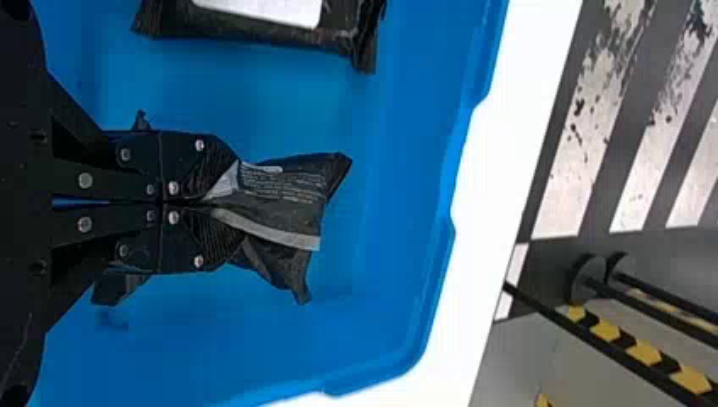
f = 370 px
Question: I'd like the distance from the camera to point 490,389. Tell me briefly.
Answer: It's about 202.2 cm away.

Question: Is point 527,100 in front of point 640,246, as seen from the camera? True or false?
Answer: true

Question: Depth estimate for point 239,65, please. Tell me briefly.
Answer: The depth is 21.7 cm.

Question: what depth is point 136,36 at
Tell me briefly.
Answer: Point 136,36 sits about 18.8 cm away.

